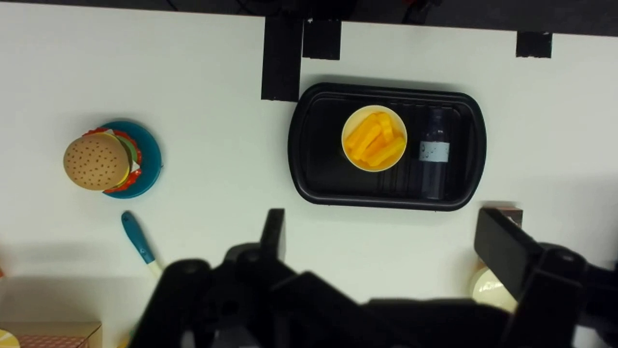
Question: Find a black tray. Give the pixel, then the depth in meters.
Answer: column 309, row 193, 0.456m

Question: Where in the image can you see the toy burger?
Answer: column 99, row 162

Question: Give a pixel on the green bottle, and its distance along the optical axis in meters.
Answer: Can't see any green bottle.

Question: How far is pixel column 175, row 27 from me, looking through this camera? In meters, please. Leave out the unit.
Answer: 0.457

Question: Does the photo show a bottle?
Answer: Yes.

